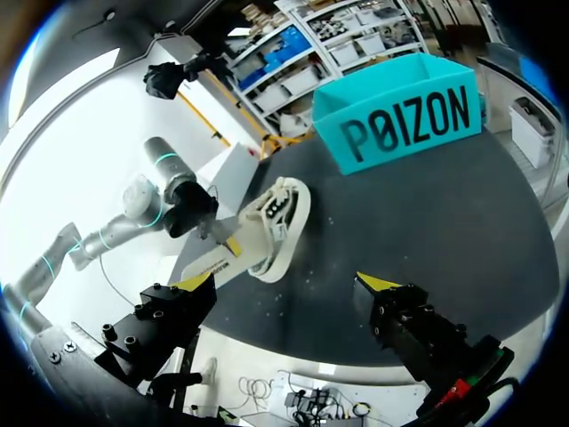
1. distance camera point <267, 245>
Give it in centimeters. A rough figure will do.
36 cm
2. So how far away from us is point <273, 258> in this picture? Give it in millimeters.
359 mm
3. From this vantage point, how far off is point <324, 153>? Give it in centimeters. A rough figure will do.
55 cm
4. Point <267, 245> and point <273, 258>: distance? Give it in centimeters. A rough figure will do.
3 cm
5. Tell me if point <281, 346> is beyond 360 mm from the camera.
no
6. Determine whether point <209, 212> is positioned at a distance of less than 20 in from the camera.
yes
